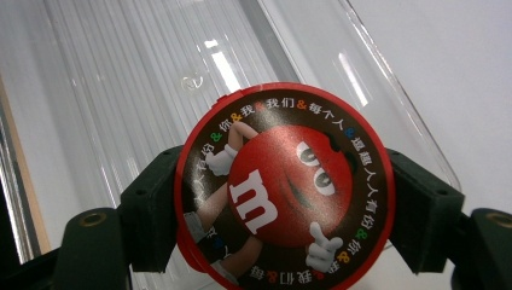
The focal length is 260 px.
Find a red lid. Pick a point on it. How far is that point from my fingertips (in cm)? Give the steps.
Where the fingertips would meet: at (276, 160), depth: about 11.2 cm
Red lid: at (284, 186), depth: about 6.6 cm
Forward = object depth - fingertip depth = 6.6 - 11.2 = -4.6 cm
Right of the fingertips: about -0.2 cm
Down from the fingertips: about 0.4 cm
Straight-line distance = sqrt(forward^2 + right^2 + down^2) = sqrt((-4.6)^2 + (-0.2)^2 + 0.4^2) = 4.6 cm
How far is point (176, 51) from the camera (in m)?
0.192
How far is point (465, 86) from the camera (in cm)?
20.2
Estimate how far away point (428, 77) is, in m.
0.202
